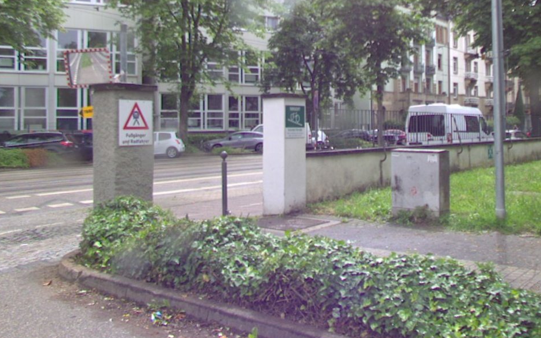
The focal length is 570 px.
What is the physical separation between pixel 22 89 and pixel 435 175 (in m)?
34.2

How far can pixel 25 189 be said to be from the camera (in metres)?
16.0

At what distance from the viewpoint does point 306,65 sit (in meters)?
43.9

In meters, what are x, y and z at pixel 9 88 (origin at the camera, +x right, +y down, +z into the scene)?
(-16.16, -4.90, 36.42)

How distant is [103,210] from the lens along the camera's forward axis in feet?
38.6

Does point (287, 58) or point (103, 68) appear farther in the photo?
point (287, 58)

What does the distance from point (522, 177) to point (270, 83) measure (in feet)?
100

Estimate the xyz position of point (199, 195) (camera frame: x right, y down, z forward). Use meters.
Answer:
(-1.73, 0.61, 14.41)

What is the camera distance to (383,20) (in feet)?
61.4

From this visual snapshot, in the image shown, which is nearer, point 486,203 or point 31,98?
point 486,203

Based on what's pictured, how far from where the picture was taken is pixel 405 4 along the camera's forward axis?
18.8 m

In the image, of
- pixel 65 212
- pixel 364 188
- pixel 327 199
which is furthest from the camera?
pixel 65 212

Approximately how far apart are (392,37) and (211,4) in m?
17.9

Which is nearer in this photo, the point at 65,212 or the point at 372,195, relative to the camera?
the point at 372,195

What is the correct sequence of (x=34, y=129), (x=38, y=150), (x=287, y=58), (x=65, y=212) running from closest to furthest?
1. (x=65, y=212)
2. (x=38, y=150)
3. (x=34, y=129)
4. (x=287, y=58)

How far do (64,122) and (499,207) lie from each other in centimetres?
3399

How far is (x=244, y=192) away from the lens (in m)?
14.6

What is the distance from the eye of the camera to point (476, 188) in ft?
36.0

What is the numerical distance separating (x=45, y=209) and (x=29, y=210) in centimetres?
30

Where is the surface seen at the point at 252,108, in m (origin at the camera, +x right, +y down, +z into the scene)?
(-1.56, -5.42, 52.68)

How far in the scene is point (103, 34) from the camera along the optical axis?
3829 centimetres

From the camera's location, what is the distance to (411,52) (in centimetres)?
1975

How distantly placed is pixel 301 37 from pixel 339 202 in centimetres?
3324
